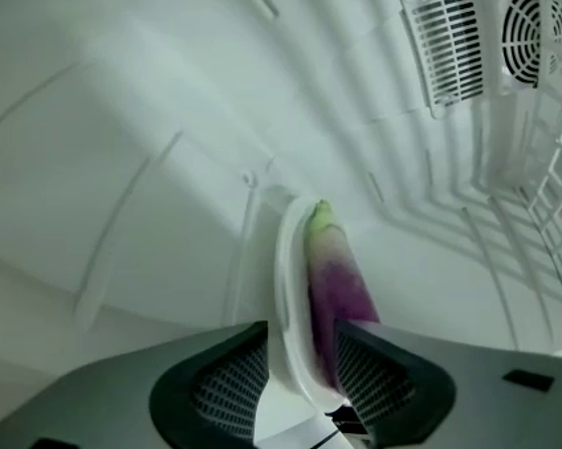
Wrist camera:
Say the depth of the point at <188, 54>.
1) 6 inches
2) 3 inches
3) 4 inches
3
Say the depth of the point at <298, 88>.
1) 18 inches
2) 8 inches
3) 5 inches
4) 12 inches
3
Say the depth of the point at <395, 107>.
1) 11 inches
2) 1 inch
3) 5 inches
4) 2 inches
3
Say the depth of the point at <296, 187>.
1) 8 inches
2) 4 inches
1
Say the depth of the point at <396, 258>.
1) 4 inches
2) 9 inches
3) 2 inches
2
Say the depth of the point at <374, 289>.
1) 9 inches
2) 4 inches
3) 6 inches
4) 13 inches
1
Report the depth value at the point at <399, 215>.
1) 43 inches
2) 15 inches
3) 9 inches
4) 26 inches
3
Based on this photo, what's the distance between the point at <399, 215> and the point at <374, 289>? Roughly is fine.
4 inches.
